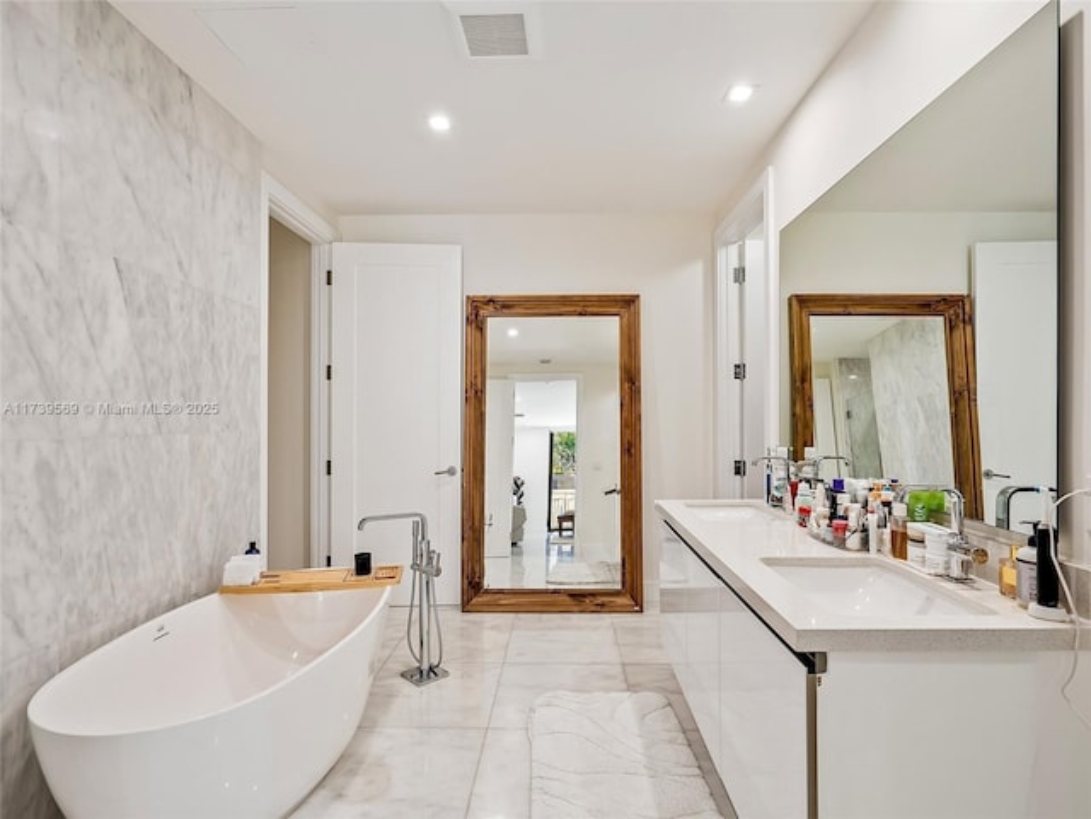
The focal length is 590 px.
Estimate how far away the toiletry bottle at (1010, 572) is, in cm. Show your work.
Opposite edges: (1011, 544), (1009, 598)
Actual size: about 11.5 cm
Size in the image = sqrt((1011 - 1009)^2 + (598 - 544)^2) = 54 px
Distance from the camera = focal length * actual size / size in the image = 590 * 11.5 / 54 = 125.6 cm
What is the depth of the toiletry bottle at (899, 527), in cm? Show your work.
Opposite edges: (898, 501), (899, 559)
Actual size: about 16.2 cm
Size in the image = sqrt((899 - 898)^2 + (559 - 501)^2) = 58 px
Distance from the camera = focal length * actual size / size in the image = 590 * 16.2 / 58 = 164.8 cm
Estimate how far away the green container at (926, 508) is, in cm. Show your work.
Opposite edges: (907, 506), (946, 506)
Actual size: about 11.1 cm
Size in the image = 946 - 907 = 39 px
Distance from the camera = focal length * actual size / size in the image = 590 * 11.1 / 39 = 167.9 cm
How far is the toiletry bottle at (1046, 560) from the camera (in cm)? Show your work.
Opposite edges: (1046, 525), (1047, 607)
Actual size: about 15.5 cm
Size in the image = sqrt((1047 - 1046)^2 + (607 - 525)^2) = 82 px
Distance from the camera = focal length * actual size / size in the image = 590 * 15.5 / 82 = 111.5 cm
